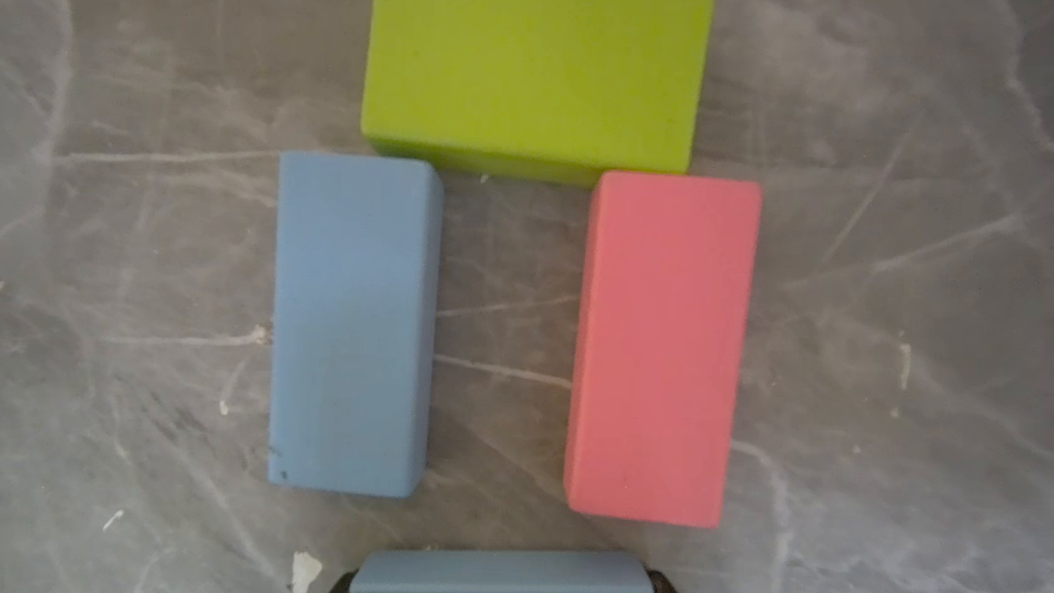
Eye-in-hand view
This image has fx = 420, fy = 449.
### Rejecting the object shown lower in the frame, which of the sky blue side block at column 358, row 207 or the green block at column 529, row 76 would be chosen?
the green block

### If you traced a finger across the picture starting from its right side, would it hit the pink block at column 671, row 241 after the sky blue side block at column 358, row 207?
no

### To shift the view from the green block at column 529, row 76 toward the sky blue side block at column 358, row 207, should the camera pan left or right?
left

